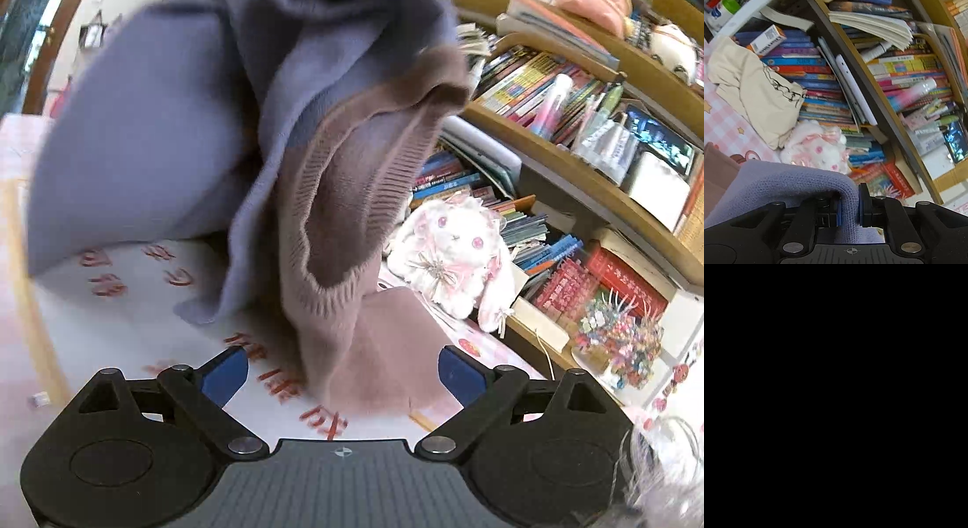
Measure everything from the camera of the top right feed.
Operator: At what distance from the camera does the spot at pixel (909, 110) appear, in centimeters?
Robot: ~62.0 cm
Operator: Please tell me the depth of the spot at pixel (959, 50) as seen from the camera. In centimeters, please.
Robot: ~44.1 cm
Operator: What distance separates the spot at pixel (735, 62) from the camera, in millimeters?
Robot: ~475 mm
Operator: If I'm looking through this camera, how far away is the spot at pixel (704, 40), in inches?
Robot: ~18.1 in
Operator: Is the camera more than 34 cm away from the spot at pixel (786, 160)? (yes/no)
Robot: yes
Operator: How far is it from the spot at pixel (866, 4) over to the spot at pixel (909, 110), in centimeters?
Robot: ~36.2 cm
